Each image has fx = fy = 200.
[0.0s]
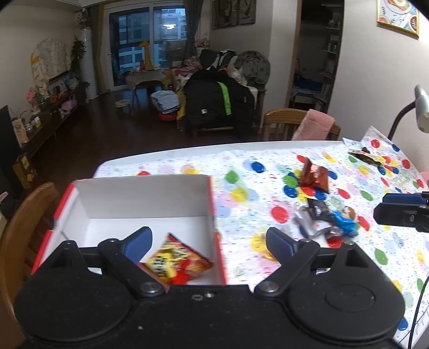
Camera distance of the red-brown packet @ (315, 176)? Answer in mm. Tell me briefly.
478 mm, roughly.
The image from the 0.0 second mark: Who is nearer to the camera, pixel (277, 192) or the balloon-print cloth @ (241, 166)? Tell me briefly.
Closer: pixel (277, 192)
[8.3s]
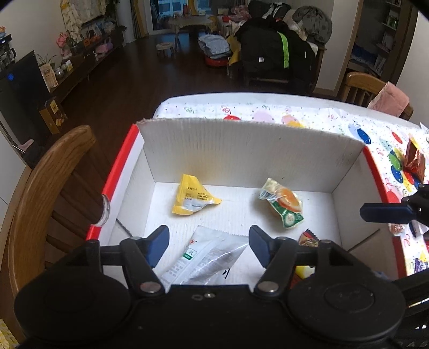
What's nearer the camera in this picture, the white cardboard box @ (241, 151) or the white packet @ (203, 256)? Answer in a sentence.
Pretty sure it's the white packet.
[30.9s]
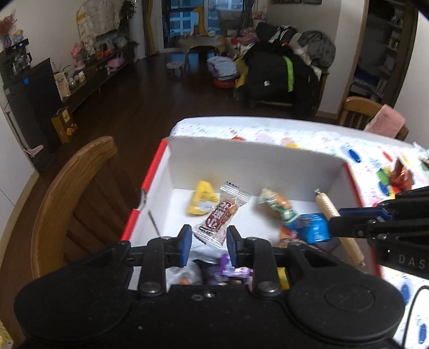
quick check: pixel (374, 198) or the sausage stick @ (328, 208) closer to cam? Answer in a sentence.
The sausage stick @ (328, 208) is closer to the camera.
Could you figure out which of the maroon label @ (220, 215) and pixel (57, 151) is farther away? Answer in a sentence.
It's pixel (57, 151).
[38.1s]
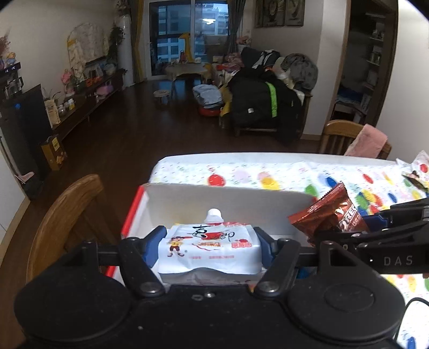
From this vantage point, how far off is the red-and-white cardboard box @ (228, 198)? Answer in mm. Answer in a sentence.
That's 303 mm.
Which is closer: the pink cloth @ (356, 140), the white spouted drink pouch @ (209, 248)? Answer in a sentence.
The white spouted drink pouch is closer to the camera.
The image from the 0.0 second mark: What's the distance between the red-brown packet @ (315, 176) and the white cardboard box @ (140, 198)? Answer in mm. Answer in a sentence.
The distance is about 431 mm.
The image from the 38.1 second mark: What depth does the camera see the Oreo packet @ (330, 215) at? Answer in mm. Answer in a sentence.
It's about 150 mm away.
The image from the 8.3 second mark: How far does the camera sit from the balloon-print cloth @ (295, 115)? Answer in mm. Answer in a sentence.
Its depth is about 381 mm.
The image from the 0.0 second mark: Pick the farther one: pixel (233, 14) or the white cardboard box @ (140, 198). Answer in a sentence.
I'd go with pixel (233, 14).
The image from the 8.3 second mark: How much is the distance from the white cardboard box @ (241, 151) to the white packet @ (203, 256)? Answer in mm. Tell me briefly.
Roughly 123 mm in a straight line.
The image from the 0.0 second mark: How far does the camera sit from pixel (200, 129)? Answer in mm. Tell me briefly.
2025 mm or so.
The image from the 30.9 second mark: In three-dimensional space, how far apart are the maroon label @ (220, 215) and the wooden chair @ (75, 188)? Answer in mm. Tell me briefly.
approx 356 mm
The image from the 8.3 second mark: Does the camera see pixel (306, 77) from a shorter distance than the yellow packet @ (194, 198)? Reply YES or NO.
NO
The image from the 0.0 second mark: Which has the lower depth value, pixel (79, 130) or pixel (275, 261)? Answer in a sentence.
Pixel (275, 261) is closest.
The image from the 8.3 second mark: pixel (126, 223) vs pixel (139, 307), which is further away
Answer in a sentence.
Pixel (126, 223) sits farther back.
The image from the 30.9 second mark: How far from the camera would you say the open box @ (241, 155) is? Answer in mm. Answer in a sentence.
The depth is 283 mm.
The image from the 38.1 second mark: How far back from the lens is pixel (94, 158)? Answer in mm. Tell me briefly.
Looks like 1771 mm.
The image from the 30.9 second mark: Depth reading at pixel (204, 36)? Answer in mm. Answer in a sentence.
That's 3083 mm.
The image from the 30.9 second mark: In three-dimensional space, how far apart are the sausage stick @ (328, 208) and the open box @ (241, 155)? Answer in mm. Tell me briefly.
Around 151 mm, point to point.
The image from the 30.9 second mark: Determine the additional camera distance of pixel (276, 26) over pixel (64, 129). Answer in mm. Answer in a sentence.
Depth difference is 940 mm.
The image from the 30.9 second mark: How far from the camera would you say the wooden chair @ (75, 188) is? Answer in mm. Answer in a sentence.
It's roughly 357 mm from the lens.
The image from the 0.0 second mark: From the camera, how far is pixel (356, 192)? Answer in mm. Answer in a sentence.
The camera is 487 mm from pixel (356, 192).
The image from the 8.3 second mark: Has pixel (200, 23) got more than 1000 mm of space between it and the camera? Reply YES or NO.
YES
